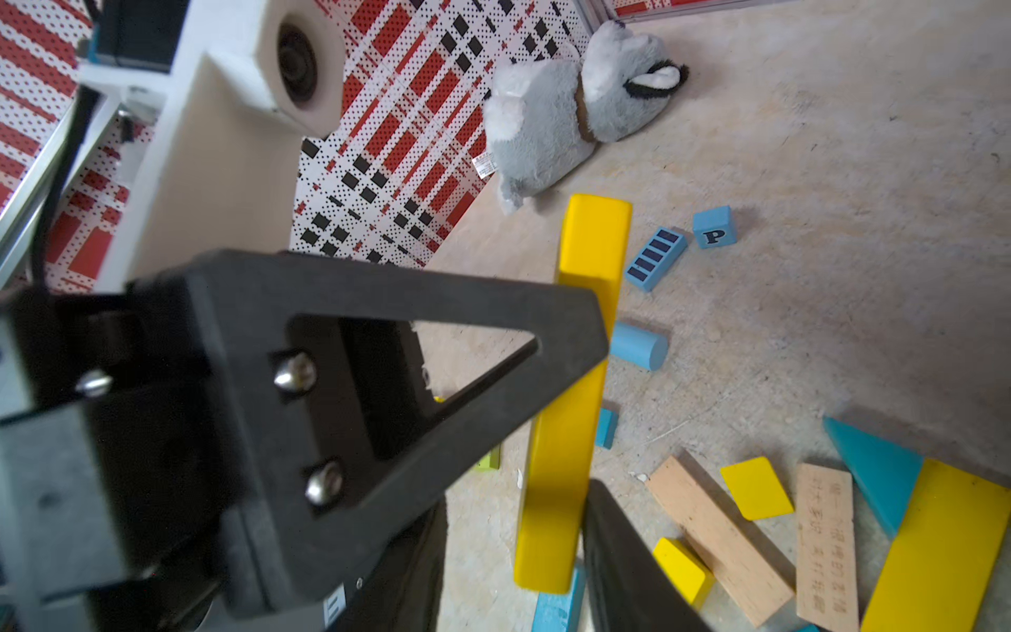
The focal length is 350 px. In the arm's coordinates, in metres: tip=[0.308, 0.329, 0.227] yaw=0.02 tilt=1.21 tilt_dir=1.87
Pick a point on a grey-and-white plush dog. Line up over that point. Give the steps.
Grey-and-white plush dog: pixel (549, 115)
Where the gripper would land: (510, 512)
Error right in the image ~ -0.020 m, after correcting for the viewing angle (in raw pixels, the point is right of the landing spot)
Error up in the image ~ 0.412 m
Image right, in the arm's axes = (cos(yaw), sin(yaw)) = (cos(0.02), sin(0.02)) = (1.000, 0.020)
Image up, in the arm's axes = (-sin(yaw), cos(yaw)) = (-0.020, 1.000)
Move = error right * image right + error up * image up = -0.020 * (1.000, 0.020) + 0.412 * (-0.020, 1.000) = (-0.028, 0.412) m
New position = tip + move = (0.308, 0.329) + (-0.028, 0.412) = (0.280, 0.741) m
Length of the move = sqrt((-0.028)**2 + 0.412**2) = 0.413 m
Lined up already (within 0.02 m)? 0.413 >= 0.02, so no
